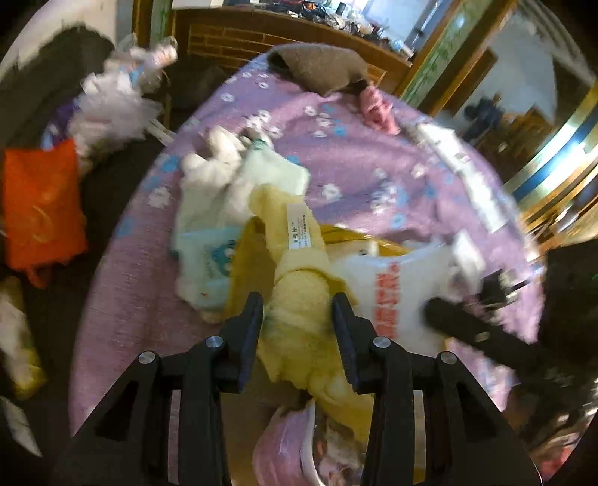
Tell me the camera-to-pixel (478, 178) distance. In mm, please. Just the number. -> 477
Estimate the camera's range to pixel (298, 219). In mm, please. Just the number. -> 143
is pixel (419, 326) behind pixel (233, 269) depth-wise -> no
